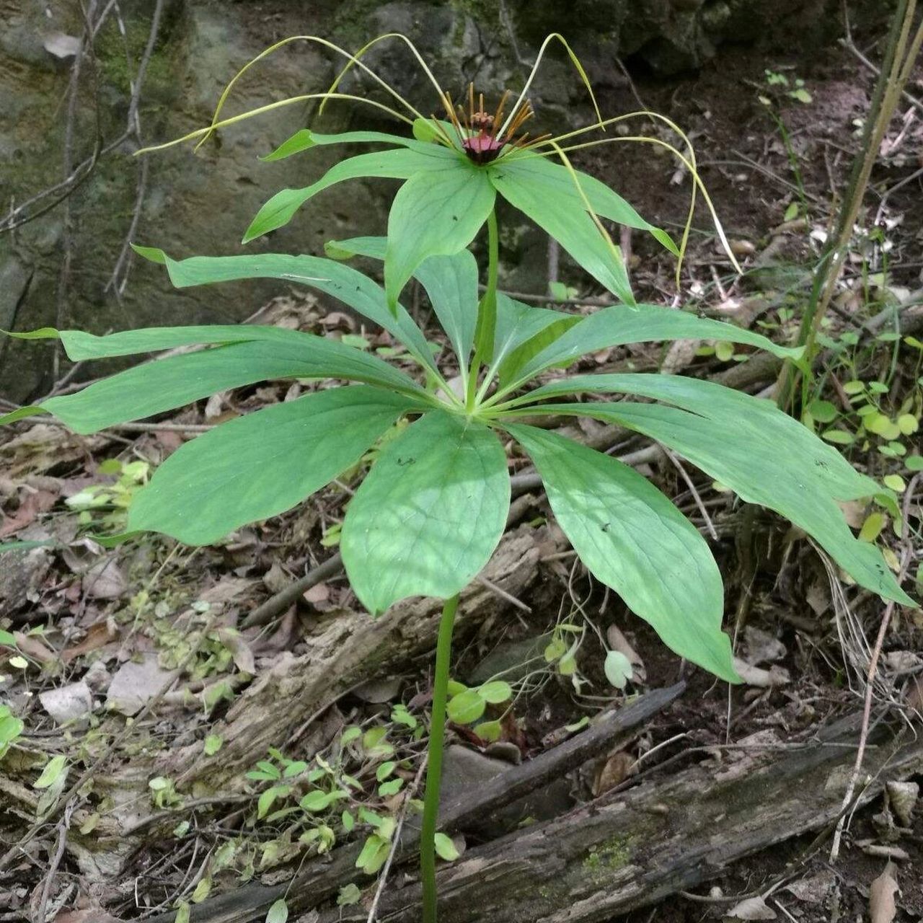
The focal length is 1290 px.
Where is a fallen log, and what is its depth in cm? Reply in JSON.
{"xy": [348, 665], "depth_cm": 65.2}
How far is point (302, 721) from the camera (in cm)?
64.5
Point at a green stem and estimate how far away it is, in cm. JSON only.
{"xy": [485, 315], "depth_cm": 48.7}
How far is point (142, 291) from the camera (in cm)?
93.1
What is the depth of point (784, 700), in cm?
62.3
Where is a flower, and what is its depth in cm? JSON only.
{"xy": [470, 177], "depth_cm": 43.8}
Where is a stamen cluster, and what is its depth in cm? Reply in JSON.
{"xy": [488, 127], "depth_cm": 46.0}
